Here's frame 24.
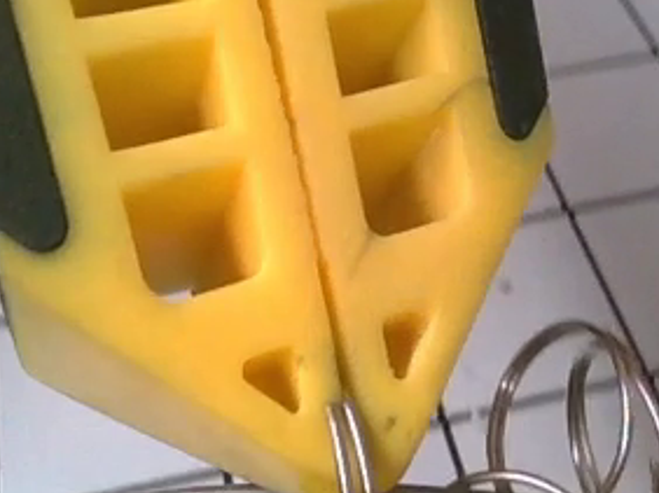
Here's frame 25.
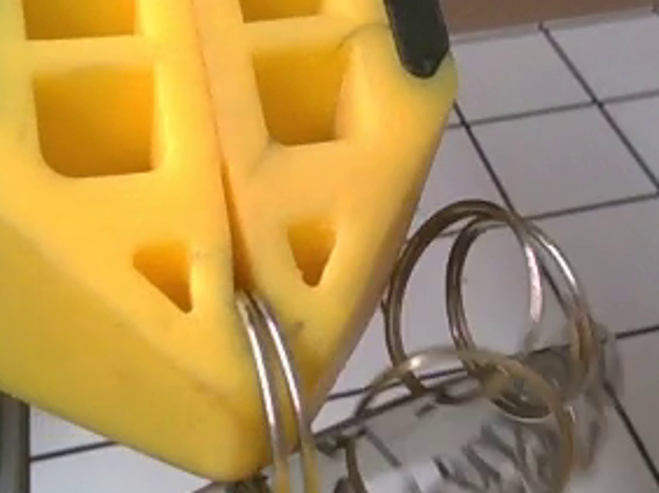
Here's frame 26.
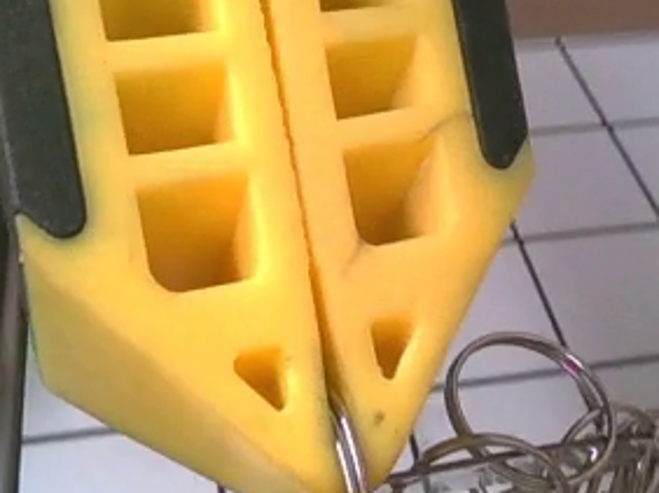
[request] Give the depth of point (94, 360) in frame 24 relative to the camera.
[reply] approximately 0.080 m
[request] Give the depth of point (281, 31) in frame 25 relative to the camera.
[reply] approximately 0.085 m
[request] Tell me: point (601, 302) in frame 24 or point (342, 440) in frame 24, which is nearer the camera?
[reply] point (342, 440) in frame 24
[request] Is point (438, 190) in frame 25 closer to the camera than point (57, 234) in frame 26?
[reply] no
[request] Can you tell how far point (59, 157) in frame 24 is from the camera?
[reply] approximately 0.072 m
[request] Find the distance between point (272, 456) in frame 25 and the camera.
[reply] approximately 0.080 m
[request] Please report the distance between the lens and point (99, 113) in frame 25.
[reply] approximately 0.082 m
